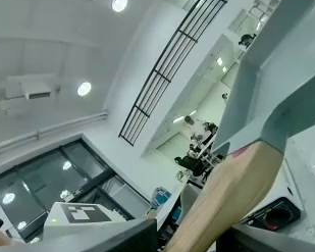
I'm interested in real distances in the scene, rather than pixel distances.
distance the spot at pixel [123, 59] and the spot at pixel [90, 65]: 126 centimeters.
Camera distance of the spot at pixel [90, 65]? 550 centimeters.
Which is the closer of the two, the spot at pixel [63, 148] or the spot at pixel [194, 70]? The spot at pixel [194, 70].
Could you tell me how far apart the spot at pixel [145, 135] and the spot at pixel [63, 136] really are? 299 centimeters.
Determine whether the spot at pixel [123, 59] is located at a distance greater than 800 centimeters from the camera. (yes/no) No.
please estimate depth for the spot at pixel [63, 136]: 533 centimeters.
